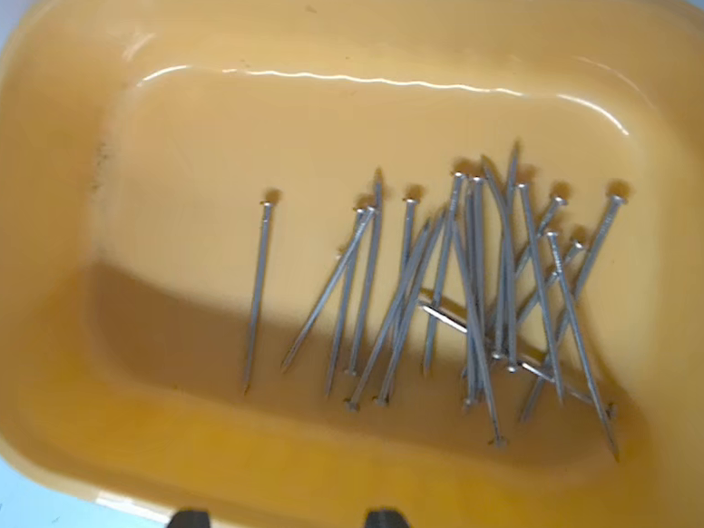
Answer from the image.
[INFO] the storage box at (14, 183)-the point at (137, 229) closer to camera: storage box at (14, 183)
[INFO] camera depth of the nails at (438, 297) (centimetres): 23.7
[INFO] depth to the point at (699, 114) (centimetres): 19.6
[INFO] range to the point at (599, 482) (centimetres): 22.6
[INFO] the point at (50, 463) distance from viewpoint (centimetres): 19.7
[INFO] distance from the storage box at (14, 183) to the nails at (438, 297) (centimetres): 16.1
